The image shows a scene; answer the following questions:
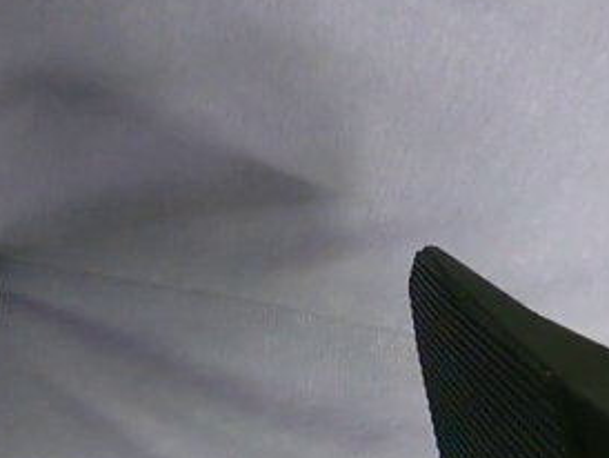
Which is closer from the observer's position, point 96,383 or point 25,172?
point 25,172

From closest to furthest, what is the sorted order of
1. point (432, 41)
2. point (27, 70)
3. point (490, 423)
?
point (490, 423)
point (27, 70)
point (432, 41)

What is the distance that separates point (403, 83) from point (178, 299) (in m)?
0.060

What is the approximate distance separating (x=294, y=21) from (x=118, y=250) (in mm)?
53

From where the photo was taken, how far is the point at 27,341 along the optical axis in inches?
6.40

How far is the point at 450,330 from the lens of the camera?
12.6 cm

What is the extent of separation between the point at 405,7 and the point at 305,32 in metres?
0.020

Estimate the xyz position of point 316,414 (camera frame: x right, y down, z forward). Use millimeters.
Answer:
(2, 40, 192)

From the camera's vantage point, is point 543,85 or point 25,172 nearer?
point 25,172

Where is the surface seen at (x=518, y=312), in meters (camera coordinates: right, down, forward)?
(0.027, 0.010, 0.115)

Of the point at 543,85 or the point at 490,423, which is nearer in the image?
the point at 490,423

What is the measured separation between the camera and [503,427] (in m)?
0.103

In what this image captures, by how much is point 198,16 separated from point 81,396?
78 millimetres

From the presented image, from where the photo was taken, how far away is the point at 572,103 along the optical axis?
182 mm

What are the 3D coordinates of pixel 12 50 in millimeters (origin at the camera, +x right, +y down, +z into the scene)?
(-49, -30, 139)

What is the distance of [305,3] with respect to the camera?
0.504ft

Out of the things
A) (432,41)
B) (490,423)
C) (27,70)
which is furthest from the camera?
(432,41)

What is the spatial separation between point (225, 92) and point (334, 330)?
5.8 cm

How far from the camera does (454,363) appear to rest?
0.407 ft

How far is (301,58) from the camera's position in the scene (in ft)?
0.519

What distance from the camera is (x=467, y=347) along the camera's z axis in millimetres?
117

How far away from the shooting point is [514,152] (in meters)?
0.182
